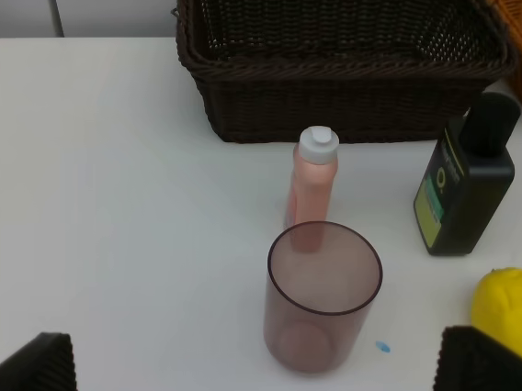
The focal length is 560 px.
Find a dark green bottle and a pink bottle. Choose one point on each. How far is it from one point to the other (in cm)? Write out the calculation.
Dark green bottle: pixel (463, 185), depth ≈ 40.1 cm
Pink bottle: pixel (313, 185), depth ≈ 40.5 cm
Offset across the image ≈ 10.6 cm
Depth offset = 40.5 - 40.1 = 0.4 cm
Distance = √(offset across the image² + depth offset²) = √(10.6² + 0.4²) = 10.6 cm
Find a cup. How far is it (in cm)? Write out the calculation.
Pixel: (322, 296)
Edge pixels: (266, 294), (372, 300)
Span in pixels = √((372 - 266)² + (300 - 294)²) = 106 px
Physical span ≈ 6.5 cm
Depth = focal length × physical span / span in pixels = 560 × 6.5 / 106 = 34.3 cm
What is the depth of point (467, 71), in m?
0.479
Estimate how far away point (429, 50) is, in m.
0.651
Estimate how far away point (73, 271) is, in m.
0.457
